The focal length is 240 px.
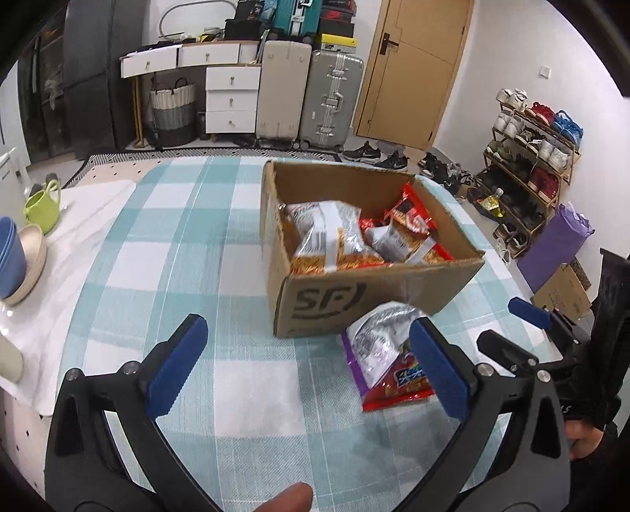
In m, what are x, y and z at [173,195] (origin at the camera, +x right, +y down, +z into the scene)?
(-0.221, -0.083, 0.348)

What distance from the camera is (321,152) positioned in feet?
5.268

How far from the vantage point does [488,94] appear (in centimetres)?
135.3

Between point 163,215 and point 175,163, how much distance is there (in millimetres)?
174

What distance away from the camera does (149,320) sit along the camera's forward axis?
0.201m

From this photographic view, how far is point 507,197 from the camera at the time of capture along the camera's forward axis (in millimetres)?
1236

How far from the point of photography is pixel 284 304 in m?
0.169

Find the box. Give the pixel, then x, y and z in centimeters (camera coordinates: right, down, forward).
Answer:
(378,291), at (5.3, 3.4, 17.5)

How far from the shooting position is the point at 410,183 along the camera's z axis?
28.9 cm

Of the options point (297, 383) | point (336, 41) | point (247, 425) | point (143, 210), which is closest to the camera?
point (247, 425)

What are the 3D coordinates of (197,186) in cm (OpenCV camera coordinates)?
(-18.9, -10.2, 37.4)

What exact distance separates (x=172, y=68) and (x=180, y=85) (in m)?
0.508

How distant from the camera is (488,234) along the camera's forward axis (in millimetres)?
1005

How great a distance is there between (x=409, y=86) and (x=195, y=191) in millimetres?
2250

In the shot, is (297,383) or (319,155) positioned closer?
(297,383)

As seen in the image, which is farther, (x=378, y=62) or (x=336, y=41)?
(x=378, y=62)

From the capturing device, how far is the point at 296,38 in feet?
3.584

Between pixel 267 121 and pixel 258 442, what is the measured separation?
1.650 meters
